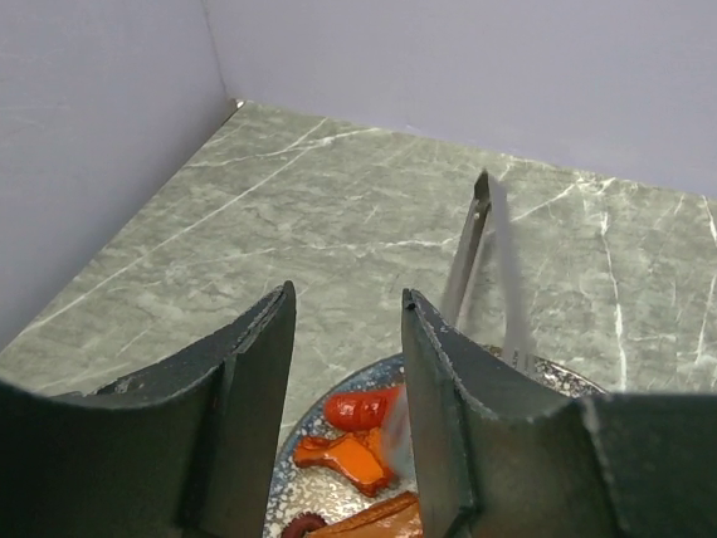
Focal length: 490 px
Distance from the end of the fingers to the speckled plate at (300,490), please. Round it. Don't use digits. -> Twenty-two centimetres
